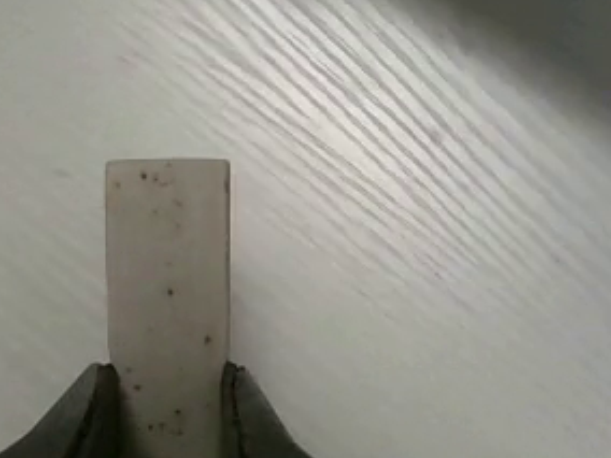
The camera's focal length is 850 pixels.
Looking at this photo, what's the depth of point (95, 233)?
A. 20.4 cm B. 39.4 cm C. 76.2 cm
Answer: A
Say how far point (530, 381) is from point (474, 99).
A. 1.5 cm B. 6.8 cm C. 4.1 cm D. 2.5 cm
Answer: B
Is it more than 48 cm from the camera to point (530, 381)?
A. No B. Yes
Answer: A
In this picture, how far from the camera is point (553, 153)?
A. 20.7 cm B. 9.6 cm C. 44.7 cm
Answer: A
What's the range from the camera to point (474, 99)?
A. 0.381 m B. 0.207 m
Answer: B
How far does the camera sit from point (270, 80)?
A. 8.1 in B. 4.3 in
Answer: A
